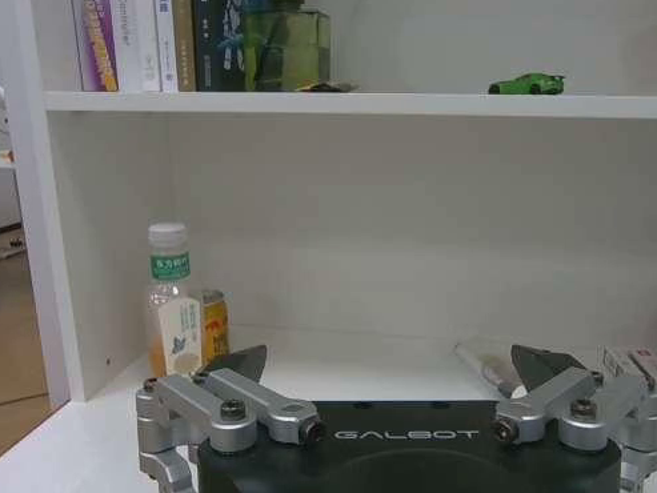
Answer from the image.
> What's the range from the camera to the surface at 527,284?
~28.2in
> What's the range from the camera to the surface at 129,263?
~27.3in
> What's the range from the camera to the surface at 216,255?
~31.7in
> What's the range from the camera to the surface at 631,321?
~27.5in
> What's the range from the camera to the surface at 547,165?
~26.3in
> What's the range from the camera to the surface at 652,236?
~26.2in
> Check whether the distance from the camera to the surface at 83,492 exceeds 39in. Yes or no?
no
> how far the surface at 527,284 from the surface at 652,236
~6.8in
